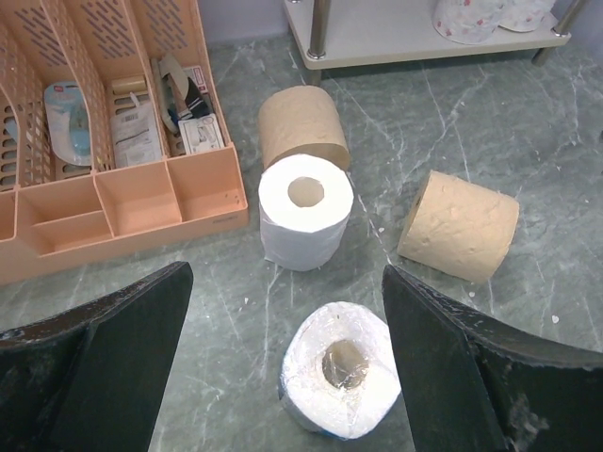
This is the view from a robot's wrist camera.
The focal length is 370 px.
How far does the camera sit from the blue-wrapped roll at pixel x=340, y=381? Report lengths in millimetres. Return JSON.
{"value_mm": 307}
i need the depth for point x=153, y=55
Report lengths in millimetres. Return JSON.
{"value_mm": 583}
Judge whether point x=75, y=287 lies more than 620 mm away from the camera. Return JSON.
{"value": false}
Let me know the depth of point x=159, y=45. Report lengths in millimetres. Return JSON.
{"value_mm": 572}
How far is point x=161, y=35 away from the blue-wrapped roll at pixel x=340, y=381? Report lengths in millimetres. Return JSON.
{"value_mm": 553}
